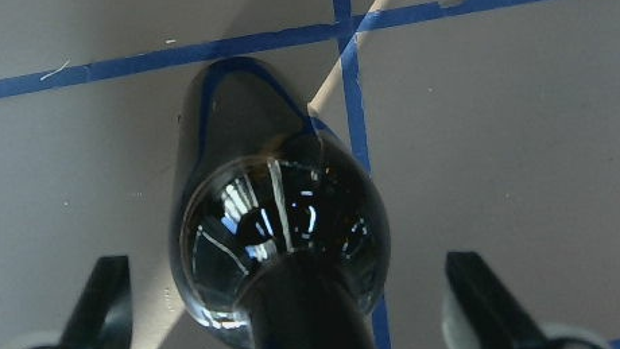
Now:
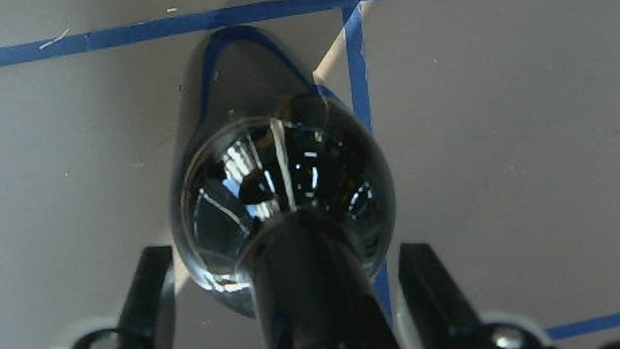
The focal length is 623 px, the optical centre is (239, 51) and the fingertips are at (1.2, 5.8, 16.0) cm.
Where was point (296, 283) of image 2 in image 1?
[292, 324]
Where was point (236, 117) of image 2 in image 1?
[234, 156]
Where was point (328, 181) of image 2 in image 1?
[324, 220]
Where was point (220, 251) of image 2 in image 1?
[219, 289]
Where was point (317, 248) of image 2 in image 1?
[313, 290]
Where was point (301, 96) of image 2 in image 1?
[296, 134]
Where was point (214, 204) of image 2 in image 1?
[213, 242]
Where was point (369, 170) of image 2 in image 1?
[365, 207]
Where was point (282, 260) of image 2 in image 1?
[279, 301]
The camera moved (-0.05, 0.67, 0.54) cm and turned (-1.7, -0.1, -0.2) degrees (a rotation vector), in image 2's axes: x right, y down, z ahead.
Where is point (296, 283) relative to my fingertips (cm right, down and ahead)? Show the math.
In image 1: (292, 324)
Lens distortion: small
Without the rotation = (292, 324) rotated by (1.7, 0.1, 0.2) degrees = (292, 302)
Shift in y = 302 - 283 = 19 px
Pixels from centre = 302 - 51 = 251 px
Depth = (focal length * move down - pixels from centre * move ahead) / shift = (623 * 0.67 - 251 * 0.54) / 19 = (417.41 - 135.54) / 19 = 281.87 / 19 = 14.8 cm
Right of the camera = (x - centre x) * depth / focal length = (296 - 239) * 14.8 / 623 = 1.4 cm
Down from the camera = (y - centre y) * depth / focal length = (283 - 51) * 14.8 / 623 = 5.5 cm
From the fingertips = (right, down, depth) - fingertips = (1.4, 5.5, 14.8) - (1.2, 5.8, 16.0) = (0.2, -0.3, -1.2) cm
Between the fingers? yes
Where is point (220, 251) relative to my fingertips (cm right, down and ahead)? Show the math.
In image 1: (219, 289)
Lens distortion: small
Without the rotation = (219, 289) rotated by (1.7, 0.1, 0.2) degrees = (220, 268)
Shift in y = 268 - 251 = 17 px
Pixels from centre = 268 - 51 = 217 px
Depth = (focal length * move down - pixels from centre * move ahead) / shift = (623 * 0.67 - 217 * 0.54) / 17 = (417.41 - 117.18) / 17 = 300.23 / 17 = 17.7 cm
Right of the camera = (x - centre x) * depth / focal length = (220 - 239) * 17.7 / 623 = -0.5 cm
Down from the camera = (y - centre y) * depth / focal length = (251 - 51) * 17.7 / 623 = 5.7 cm
From the fingertips = (right, down, depth) - fingertips = (-0.5, 5.7, 17.7) - (1.2, 5.8, 16.0) = (-1.7, -0.1, 1.7) cm
Between the fingers? no
